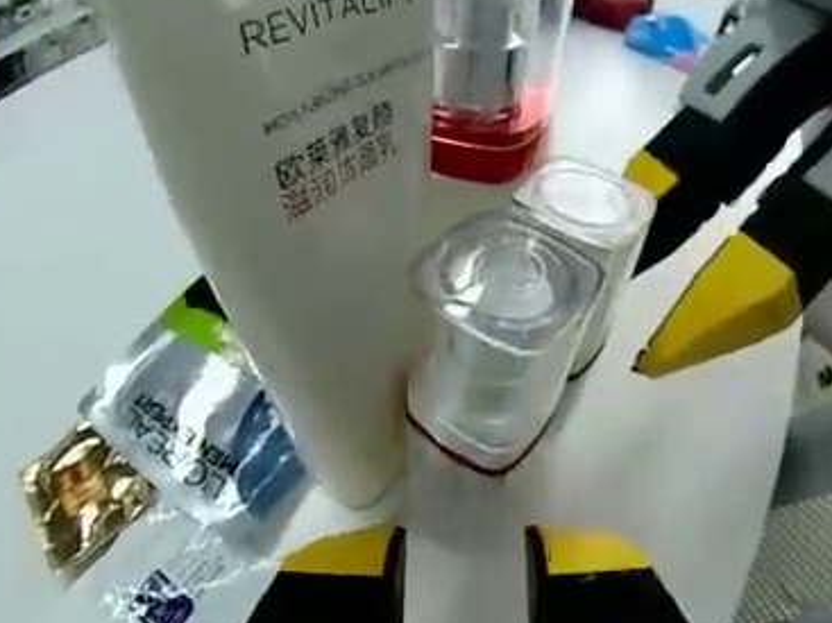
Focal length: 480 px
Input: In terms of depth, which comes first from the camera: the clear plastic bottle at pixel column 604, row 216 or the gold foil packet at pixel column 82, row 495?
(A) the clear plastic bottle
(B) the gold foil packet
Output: A
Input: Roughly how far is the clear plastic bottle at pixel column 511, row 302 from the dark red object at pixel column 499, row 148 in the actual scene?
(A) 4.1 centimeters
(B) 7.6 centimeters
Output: A
